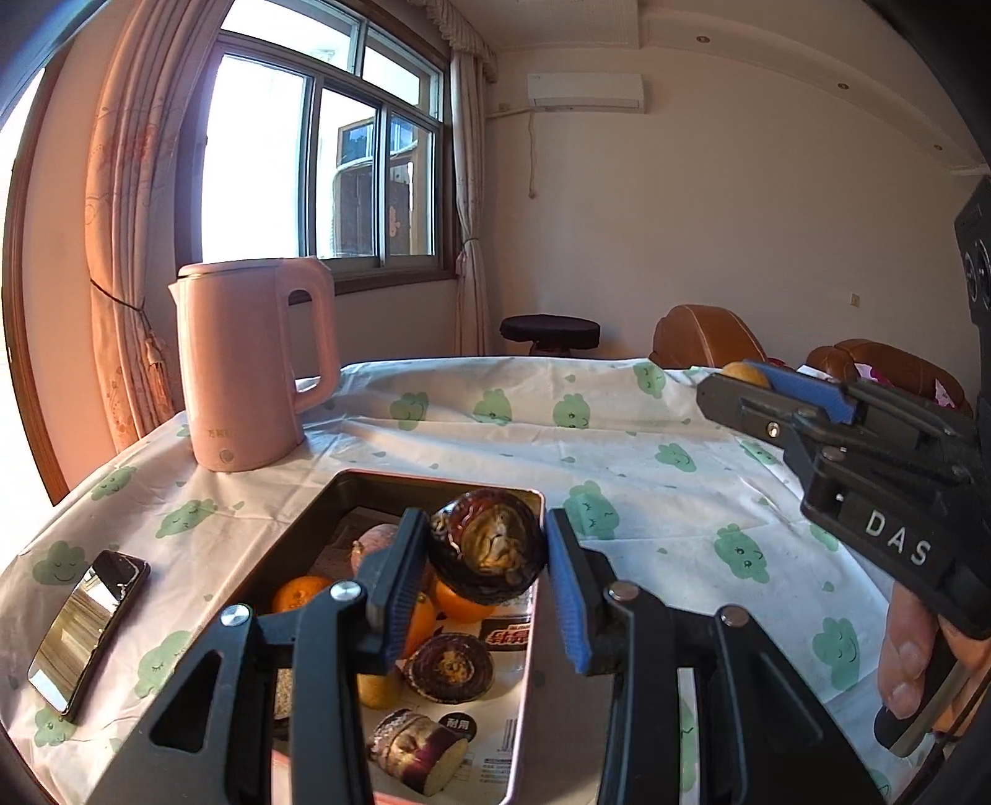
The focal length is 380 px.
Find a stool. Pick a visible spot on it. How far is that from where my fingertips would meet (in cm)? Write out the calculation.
Where the fingertips would meet: at (484, 522), depth ≈ 13.1 cm
Stool: at (555, 336), depth ≈ 203.6 cm
Ahead = object depth - fingertip depth = 203.6 - 13.1 = 190.5 cm
Right of the fingertips ≈ 39.3 cm
Down from the fingertips ≈ -51.9 cm
Straight-line distance = sqrt(ahead^2 + right^2 + down^2) = sqrt(190.5^2 + 39.3^2 + (-51.9)^2) = 201.3 cm
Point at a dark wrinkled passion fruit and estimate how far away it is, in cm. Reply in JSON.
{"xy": [487, 548], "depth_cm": 10.2}
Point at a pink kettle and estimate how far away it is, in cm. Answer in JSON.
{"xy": [239, 384], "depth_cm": 31.6}
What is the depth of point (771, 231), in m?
1.735
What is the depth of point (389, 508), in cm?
27.6
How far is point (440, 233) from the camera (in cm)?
213.3
